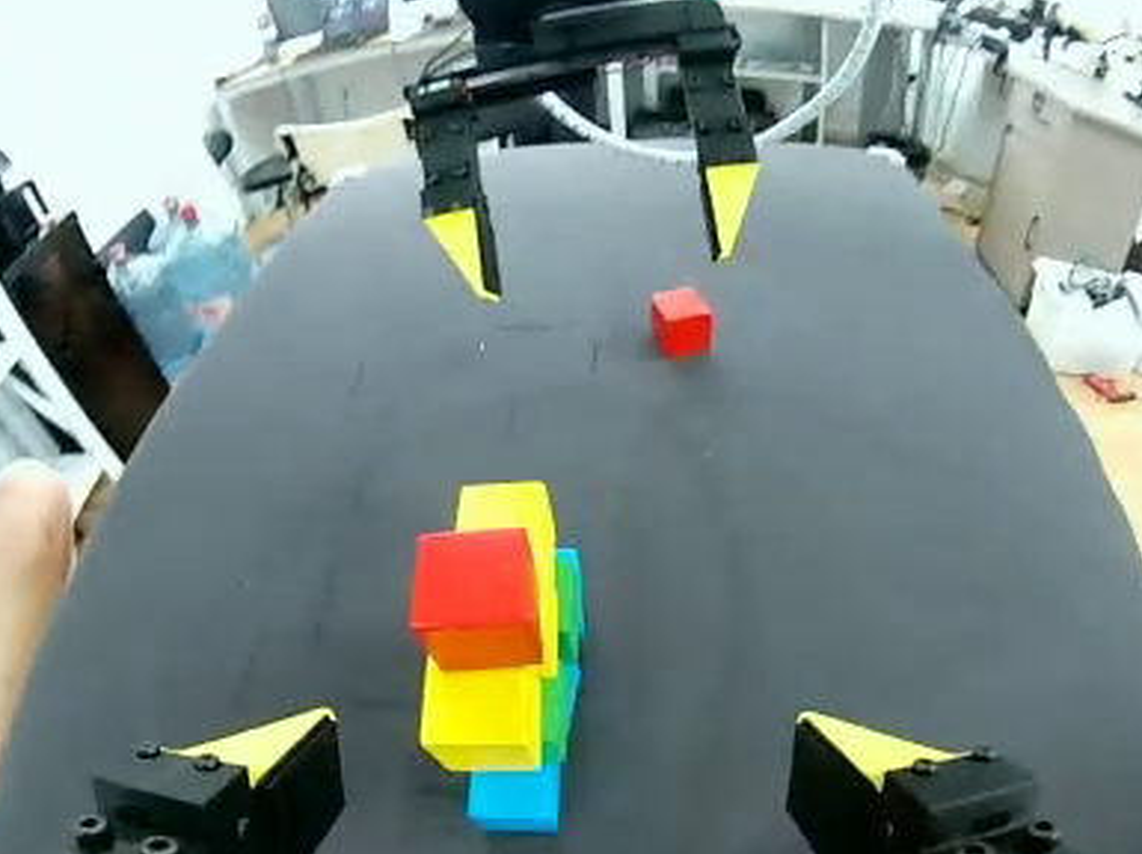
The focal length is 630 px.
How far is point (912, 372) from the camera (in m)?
0.361
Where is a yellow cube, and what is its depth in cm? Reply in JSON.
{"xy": [484, 710], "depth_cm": 16.6}
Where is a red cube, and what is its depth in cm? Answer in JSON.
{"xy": [479, 591], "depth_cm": 15.9}
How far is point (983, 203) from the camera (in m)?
2.032
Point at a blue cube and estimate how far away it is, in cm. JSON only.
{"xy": [505, 799], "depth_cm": 20.4}
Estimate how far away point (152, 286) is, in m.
1.580
